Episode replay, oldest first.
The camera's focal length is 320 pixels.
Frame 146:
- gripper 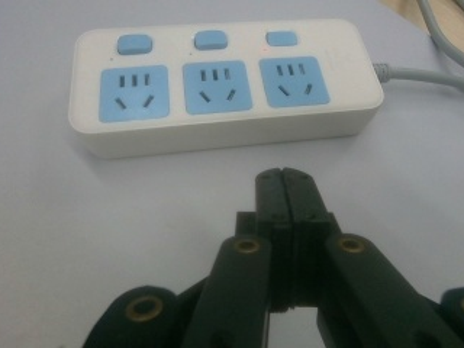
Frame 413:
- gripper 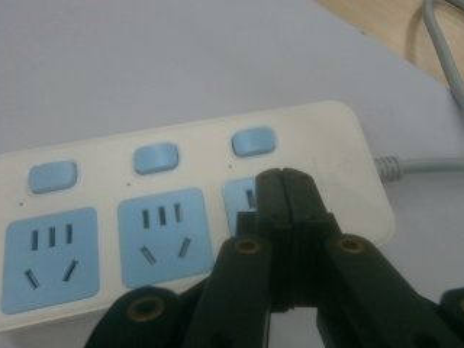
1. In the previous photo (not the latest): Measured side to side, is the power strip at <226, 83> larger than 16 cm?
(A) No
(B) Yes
(A) No
